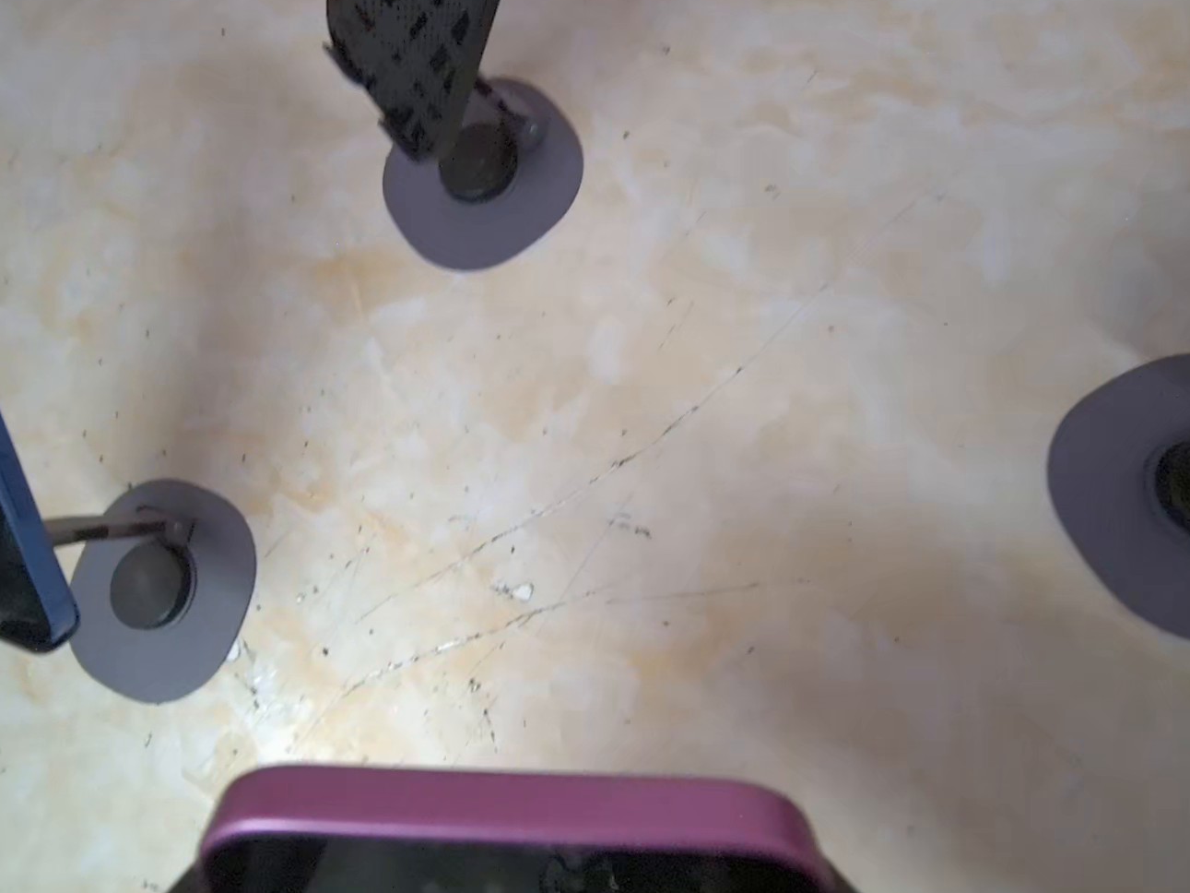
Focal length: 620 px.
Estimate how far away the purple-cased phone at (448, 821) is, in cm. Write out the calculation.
Actual size ≈ 6.6 cm
Opposite edges: (214, 812), (813, 836)
Size in the image = √((813 - 214)² + (836 - 812)²) = 599 px
Distance = focal length × actual size / size in the image = 620 × 6.6 / 599 = 6.8 cm
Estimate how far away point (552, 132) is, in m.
0.263
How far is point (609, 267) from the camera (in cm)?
24.6
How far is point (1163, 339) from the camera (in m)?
0.203
